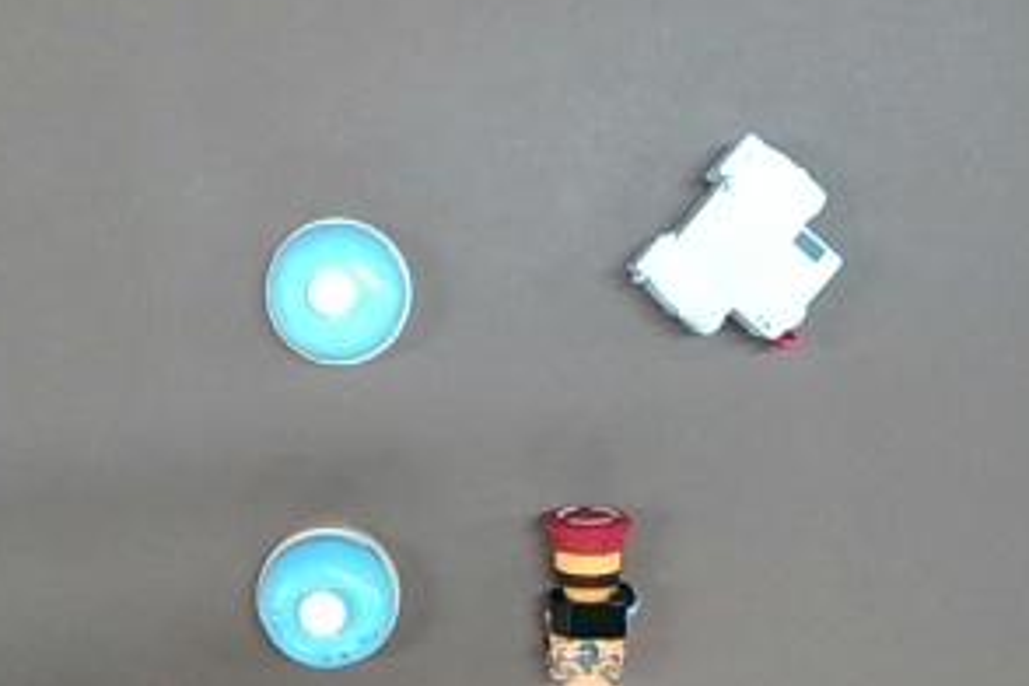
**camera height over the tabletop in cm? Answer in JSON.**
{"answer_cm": 60.4}

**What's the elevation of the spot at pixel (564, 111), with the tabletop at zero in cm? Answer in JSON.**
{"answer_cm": 0.0}

